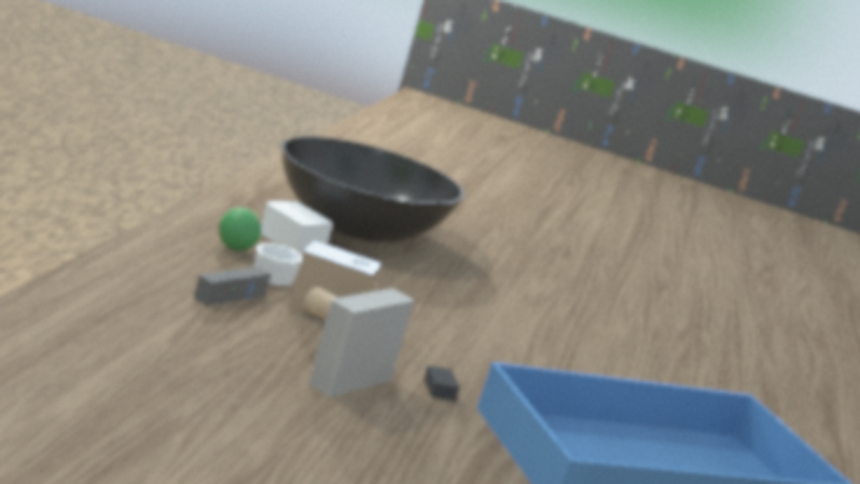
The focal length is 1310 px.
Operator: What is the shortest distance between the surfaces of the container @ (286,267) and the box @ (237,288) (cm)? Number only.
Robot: 2.4
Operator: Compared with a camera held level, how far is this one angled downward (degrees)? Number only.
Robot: 17
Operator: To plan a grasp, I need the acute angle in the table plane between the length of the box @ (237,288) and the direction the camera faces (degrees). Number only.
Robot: 32
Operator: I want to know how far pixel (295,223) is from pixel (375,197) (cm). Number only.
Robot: 8.4
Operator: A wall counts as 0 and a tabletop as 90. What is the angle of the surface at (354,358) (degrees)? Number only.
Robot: 1
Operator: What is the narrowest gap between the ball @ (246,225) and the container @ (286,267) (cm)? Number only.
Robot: 2.1
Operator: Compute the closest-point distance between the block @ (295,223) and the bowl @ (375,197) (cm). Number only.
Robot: 1.6
